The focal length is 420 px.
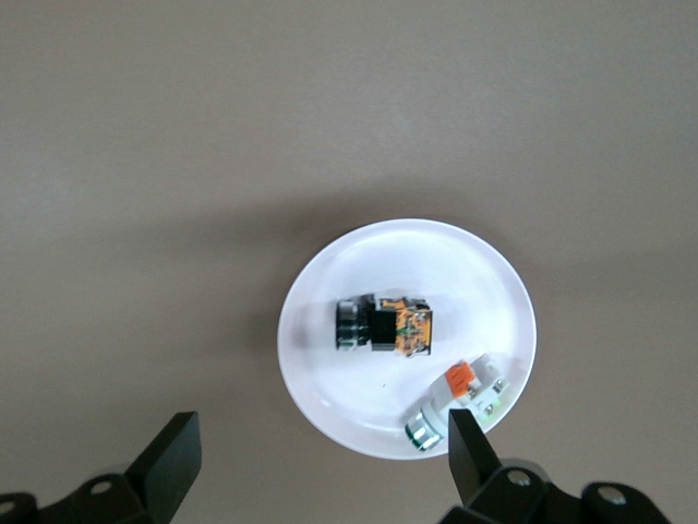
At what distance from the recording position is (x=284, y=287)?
0.31 m

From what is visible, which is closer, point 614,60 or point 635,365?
point 614,60

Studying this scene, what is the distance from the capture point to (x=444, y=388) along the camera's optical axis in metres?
0.31

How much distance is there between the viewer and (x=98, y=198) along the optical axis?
30.0 centimetres

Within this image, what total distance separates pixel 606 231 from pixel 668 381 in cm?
13.4

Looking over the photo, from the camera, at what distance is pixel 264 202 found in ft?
0.98

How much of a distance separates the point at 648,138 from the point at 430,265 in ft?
0.56

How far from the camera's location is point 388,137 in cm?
28.9

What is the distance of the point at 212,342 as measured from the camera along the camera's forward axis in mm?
325

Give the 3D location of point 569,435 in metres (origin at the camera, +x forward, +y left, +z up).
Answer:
(0.338, -0.176, -0.138)

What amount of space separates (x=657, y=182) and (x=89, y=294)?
1.379 feet

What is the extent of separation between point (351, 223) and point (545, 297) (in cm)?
15.5

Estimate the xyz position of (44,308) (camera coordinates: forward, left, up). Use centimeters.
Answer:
(32.0, 23.5, -3.4)

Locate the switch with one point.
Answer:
(456, 402)

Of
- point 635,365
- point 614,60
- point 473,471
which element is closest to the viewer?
point 473,471

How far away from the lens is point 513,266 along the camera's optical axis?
0.31 m

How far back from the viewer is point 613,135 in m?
0.29

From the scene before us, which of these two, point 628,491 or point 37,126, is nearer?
point 628,491
